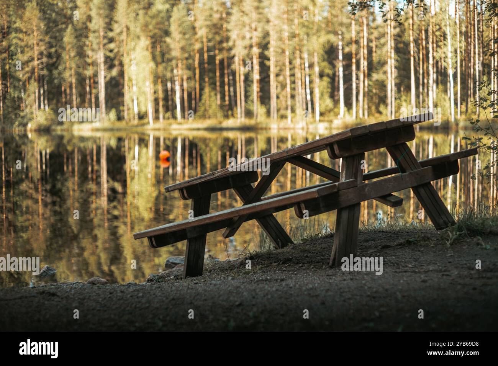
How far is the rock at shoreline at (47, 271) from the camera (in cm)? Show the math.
Opposite edges: (49, 266), (42, 276)
True span ≈ 24.9 cm
Span in the image = √((49 - 42)² + (276 - 266)²) = 12 px
Focal length ≈ 520 px
Distance = focal length · true span / span in the image = 520 · 24.9 / 12 = 1079.0 cm
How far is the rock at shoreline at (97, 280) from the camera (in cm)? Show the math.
Opposite edges: (86, 282), (108, 282)
True span ≈ 37.7 cm
Span in the image = 108 - 86 = 22 px
Distance = focal length · true span / span in the image = 520 · 37.7 / 22 = 891.1 cm
